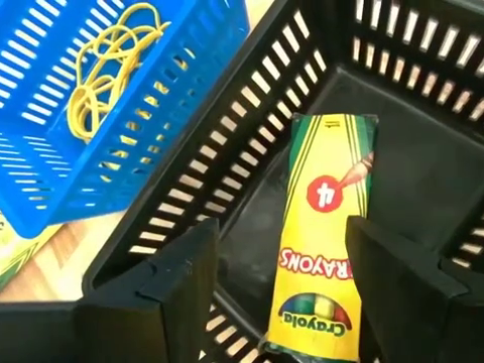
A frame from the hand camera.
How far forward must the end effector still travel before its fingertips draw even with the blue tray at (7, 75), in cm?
9.7 cm.

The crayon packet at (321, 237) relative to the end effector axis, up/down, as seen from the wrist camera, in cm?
Down 1.1 cm.

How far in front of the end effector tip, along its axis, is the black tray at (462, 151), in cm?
3.4 cm.

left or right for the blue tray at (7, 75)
Left.

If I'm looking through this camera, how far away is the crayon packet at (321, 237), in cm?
12.8 cm.

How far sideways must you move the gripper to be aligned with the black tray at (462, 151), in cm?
Right 7.3 cm.

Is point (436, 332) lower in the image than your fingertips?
Yes.

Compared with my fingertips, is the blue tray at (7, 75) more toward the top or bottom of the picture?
Top.

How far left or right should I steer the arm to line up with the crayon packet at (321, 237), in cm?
Right 1.4 cm.

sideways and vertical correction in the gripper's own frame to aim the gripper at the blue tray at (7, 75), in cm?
Left 15.3 cm / up 4.6 cm.

